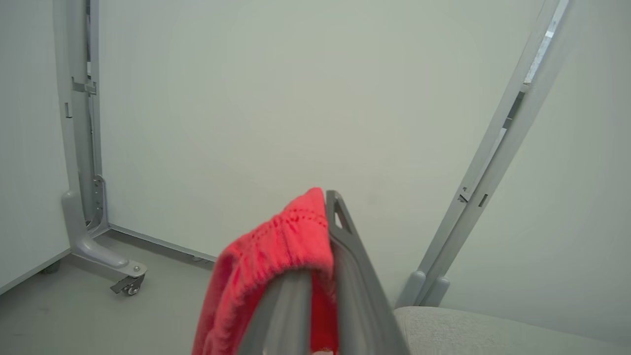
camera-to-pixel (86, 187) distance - 670 millimeters.
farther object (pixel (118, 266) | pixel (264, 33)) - Pixel (118, 266).
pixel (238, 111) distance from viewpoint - 589 millimeters.
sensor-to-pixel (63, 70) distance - 489 millimeters.
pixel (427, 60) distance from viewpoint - 510 millimeters.
